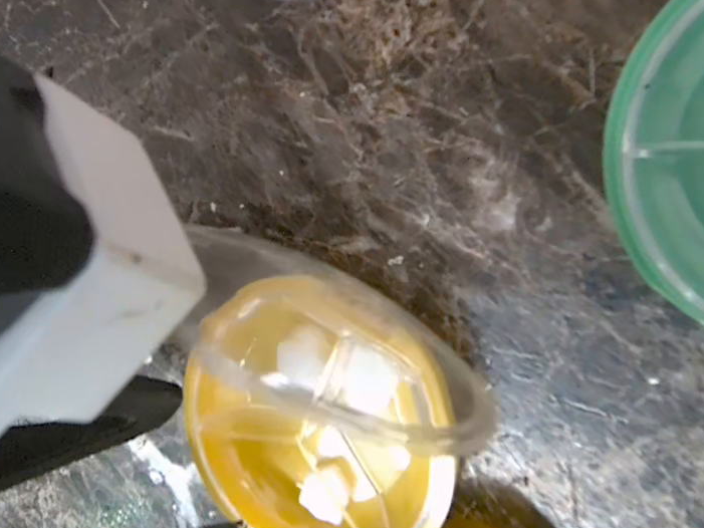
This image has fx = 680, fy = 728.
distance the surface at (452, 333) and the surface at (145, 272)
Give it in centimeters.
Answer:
The vector from the surface at (452, 333) to the surface at (145, 272) has a length of 10.6 cm.
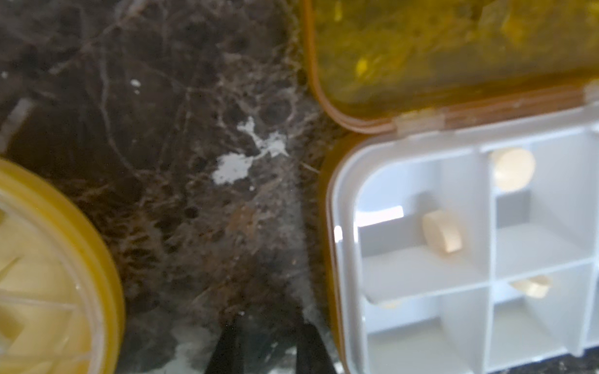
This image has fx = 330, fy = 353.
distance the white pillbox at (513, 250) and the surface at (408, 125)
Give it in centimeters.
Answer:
The vector from the white pillbox at (513, 250) to the surface at (408, 125) has a length of 4.4 cm.
